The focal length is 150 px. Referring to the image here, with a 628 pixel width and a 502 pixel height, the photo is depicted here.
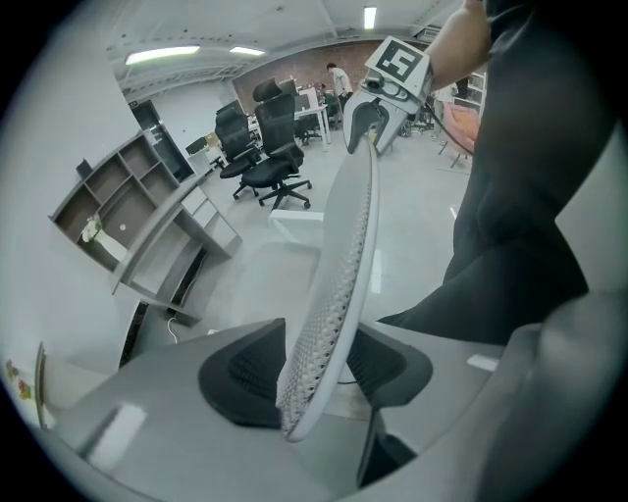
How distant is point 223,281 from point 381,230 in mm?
1487

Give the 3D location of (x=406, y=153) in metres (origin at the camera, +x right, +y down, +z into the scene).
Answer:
(1.574, -1.645, 2.010)

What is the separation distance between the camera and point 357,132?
0.218m

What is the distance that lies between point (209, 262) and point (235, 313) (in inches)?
28.81

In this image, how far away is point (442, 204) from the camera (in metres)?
1.246

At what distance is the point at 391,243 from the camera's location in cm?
112.1

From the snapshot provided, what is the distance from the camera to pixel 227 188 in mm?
2461

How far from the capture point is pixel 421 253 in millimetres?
1015

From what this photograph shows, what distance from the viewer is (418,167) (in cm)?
171.2

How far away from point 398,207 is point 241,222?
1.759 meters

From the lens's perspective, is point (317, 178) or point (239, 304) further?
point (317, 178)

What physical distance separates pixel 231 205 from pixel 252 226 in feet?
2.684

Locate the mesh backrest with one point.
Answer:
[339, 284]

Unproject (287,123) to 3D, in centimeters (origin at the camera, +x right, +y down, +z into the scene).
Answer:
(-24.2, -118.2, 111.5)

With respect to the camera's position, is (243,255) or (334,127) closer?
(243,255)

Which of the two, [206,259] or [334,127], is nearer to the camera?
[206,259]

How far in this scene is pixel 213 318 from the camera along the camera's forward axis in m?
1.019

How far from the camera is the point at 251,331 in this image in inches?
2.72
